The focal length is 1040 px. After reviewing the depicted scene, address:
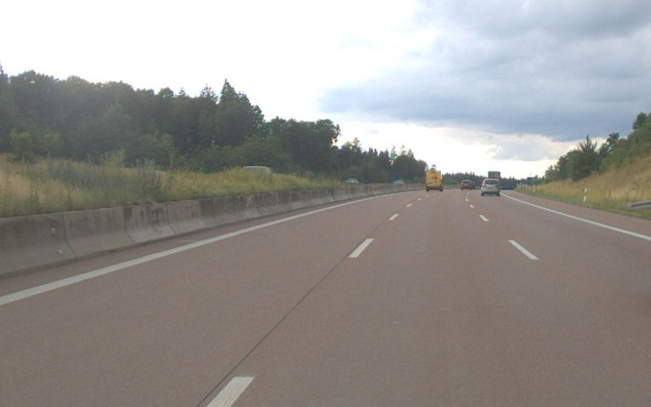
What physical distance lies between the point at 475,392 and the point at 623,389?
3.61 feet

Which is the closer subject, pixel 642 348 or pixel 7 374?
pixel 7 374

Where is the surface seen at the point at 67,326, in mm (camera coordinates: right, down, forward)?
(-2562, 1168, 10824)

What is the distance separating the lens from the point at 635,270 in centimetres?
1713

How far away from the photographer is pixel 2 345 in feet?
31.2

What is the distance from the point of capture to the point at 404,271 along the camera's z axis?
55.5 feet

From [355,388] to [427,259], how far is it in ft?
38.4

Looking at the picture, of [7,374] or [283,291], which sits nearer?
[7,374]

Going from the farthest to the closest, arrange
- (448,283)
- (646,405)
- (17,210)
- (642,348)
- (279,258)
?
(279,258)
(17,210)
(448,283)
(642,348)
(646,405)

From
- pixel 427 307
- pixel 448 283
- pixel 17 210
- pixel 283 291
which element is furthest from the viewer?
pixel 17 210

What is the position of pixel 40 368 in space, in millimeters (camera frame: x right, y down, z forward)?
(-2204, 1221, 8456)

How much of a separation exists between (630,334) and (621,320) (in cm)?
94

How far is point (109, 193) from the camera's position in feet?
72.9

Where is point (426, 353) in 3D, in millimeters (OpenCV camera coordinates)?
(877, 1248, 9030)

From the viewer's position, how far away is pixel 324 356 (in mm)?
8892

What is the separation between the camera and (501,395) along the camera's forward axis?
7263 millimetres

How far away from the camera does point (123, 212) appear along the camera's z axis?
21845mm

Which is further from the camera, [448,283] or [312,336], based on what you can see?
[448,283]

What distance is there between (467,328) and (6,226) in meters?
8.25

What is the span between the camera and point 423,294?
535 inches

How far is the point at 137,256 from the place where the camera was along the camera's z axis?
1936 cm

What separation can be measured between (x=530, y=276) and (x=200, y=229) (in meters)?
13.5

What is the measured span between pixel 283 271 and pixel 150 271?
208 cm
